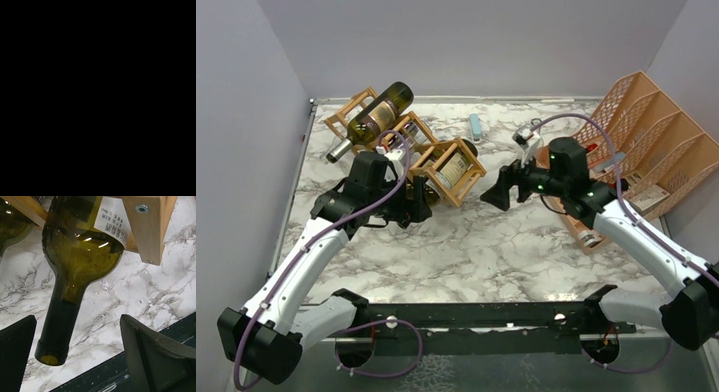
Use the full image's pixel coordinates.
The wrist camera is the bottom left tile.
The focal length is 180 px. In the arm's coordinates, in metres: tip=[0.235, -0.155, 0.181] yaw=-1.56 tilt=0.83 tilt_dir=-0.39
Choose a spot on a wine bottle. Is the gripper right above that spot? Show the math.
Wine bottle: at (83, 253)
Going straight down, the gripper lands at: (74, 316)
Offset right in the image ≈ 0.004 m
Offset up in the image ≈ 0.053 m
Image right, in the arm's axes = (cos(yaw), sin(yaw)) = (cos(-1.56), sin(-1.56)) = (0.011, -1.000)
Image up, in the arm's axes = (-sin(yaw), cos(yaw)) = (1.000, 0.011)
Move = offset right × image right + offset up × image up = 0.004 × (0.011, -1.000) + 0.053 × (1.000, 0.011) = (0.053, -0.003) m
New position = tip + move = (0.235, -0.155) + (0.053, -0.003) = (0.288, -0.158) m
Length of the move = √(0.053² + (-0.003)²) = 0.053 m
Lined up (within 0.02 m)? 0.053 ≥ 0.02, so no
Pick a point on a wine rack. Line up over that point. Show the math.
Wine rack: at (148, 229)
Going straight down, the gripper lands at: (74, 316)
Offset right in the image ≈ 0.031 m
Offset up in the image ≈ 0.065 m
Image right, in the arm's axes = (cos(yaw), sin(yaw)) = (cos(-1.56), sin(-1.56)) = (0.011, -1.000)
Image up, in the arm's axes = (-sin(yaw), cos(yaw)) = (1.000, 0.011)
Move = offset right × image right + offset up × image up = 0.031 × (0.011, -1.000) + 0.065 × (1.000, 0.011) = (0.065, -0.030) m
New position = tip + move = (0.235, -0.155) + (0.065, -0.030) = (0.300, -0.185) m
Length of the move = √(0.065² + (-0.030)²) = 0.072 m
Lined up to begin with (within 0.02 m)? 0.072 ≥ 0.02, so no
